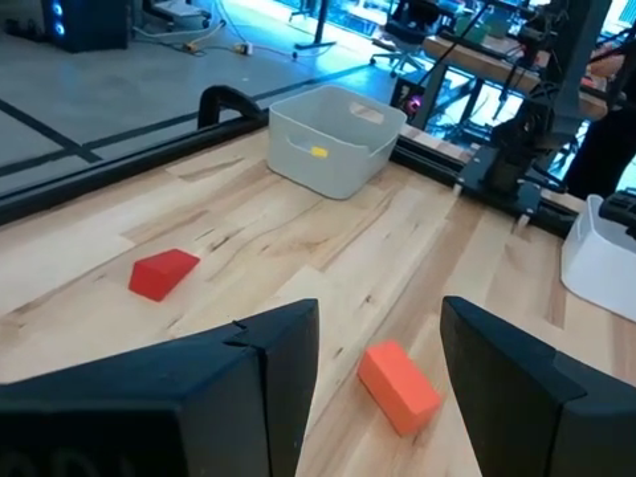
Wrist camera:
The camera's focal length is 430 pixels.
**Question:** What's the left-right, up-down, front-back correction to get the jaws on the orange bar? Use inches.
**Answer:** 1.2 in right, 5.8 in down and 6.3 in forward

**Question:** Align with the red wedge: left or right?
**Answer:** Left

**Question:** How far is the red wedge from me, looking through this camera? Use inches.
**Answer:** 13.7 in

